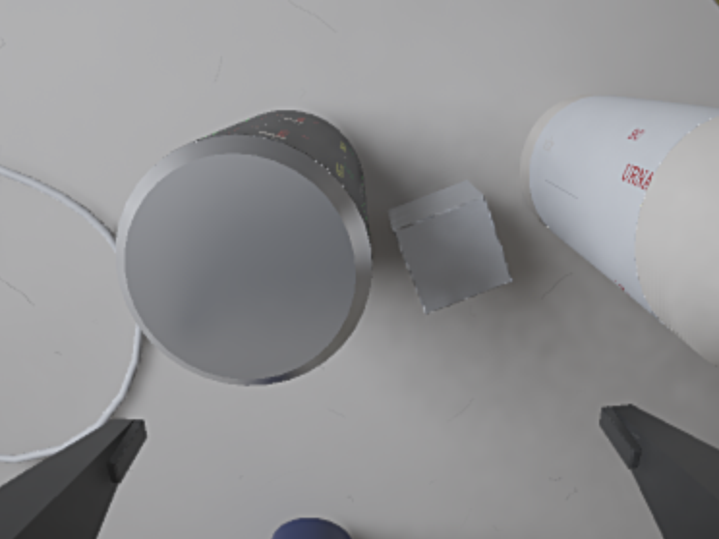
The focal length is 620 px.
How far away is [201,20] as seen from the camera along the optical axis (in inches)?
9.55

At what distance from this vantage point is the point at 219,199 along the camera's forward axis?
5.63 inches

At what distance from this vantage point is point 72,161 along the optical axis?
0.260 metres

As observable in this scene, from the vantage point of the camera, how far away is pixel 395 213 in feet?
0.843

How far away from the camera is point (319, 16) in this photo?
24.3 cm

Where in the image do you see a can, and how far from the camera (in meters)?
[250,250], 0.147 meters

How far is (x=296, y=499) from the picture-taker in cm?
31.5

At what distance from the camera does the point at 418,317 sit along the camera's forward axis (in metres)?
0.284

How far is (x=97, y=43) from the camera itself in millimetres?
244

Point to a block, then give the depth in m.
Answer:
(449, 246), 0.235 m
